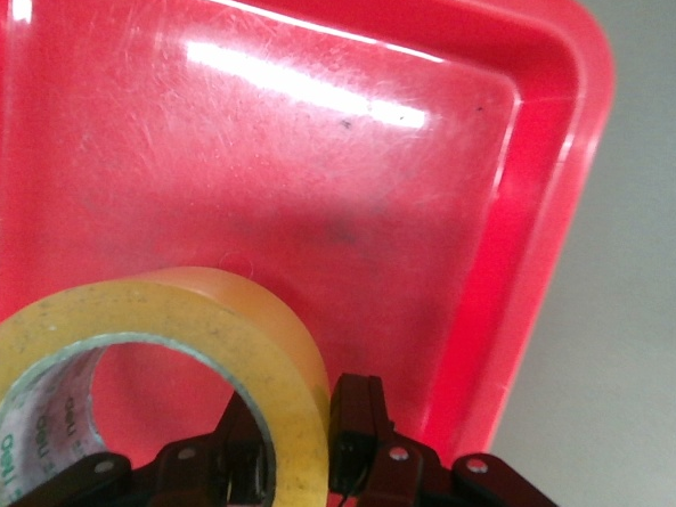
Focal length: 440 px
The range from the camera to the tape @ (139,360) is 21cm.
The estimated depth of point (76,106) from the camera is 19cm.
The nearer to the camera, of point (106,503) and the scuffed red tray floor @ (310,177), is point (106,503).
From the lens, point (197,411) is about 22cm away.
Measured from the camera, the farther of point (281,312) and point (177,451) is point (281,312).
The estimated depth of point (167,52) from the camera is 18cm.
The image puts point (530,114) at a depth of 19cm.
